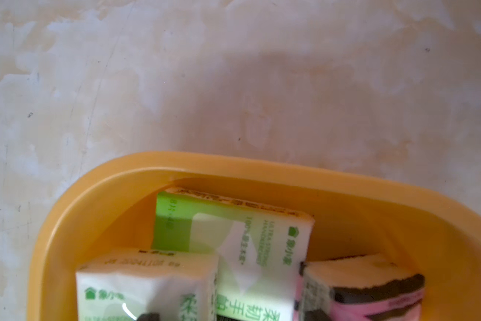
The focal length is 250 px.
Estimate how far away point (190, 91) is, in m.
0.145
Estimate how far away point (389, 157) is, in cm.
13.5
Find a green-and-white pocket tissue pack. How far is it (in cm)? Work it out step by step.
Pixel: (257, 236)
Opposite edges: (153, 241), (298, 273)
Apparent span = √((298 − 153)² + (273 − 241)²) = 148 px
Physical span ≈ 6.5 cm
Depth = focal length × physical span ÷ apparent span = 250 × 6.5 ÷ 148 = 11.0 cm
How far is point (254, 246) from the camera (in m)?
0.108
